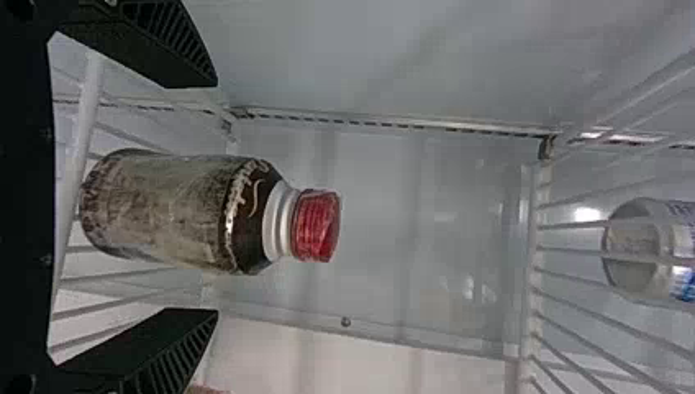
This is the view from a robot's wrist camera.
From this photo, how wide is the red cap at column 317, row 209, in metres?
0.024 metres
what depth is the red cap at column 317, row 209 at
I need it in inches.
7.0 inches
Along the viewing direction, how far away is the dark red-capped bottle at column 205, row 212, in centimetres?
16.7 centimetres
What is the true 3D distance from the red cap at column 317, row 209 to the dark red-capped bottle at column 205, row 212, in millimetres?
53 millimetres
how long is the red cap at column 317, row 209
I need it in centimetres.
3.5 centimetres
